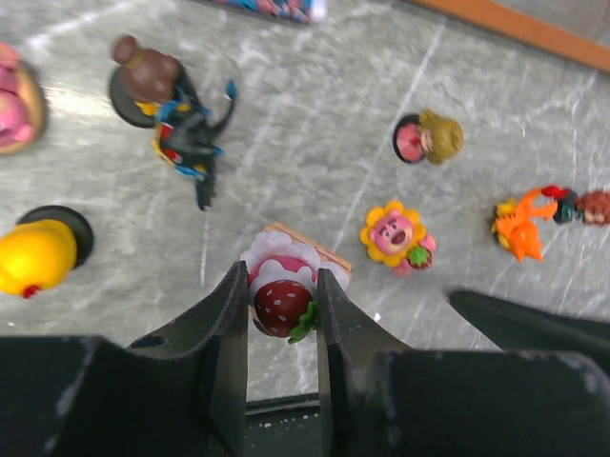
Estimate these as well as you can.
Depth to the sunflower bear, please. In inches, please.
The camera sees the sunflower bear at a depth of 12.8 in.
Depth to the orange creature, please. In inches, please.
The camera sees the orange creature at a depth of 15.2 in.
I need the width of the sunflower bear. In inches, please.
For the sunflower bear, the width is 2.2 in.
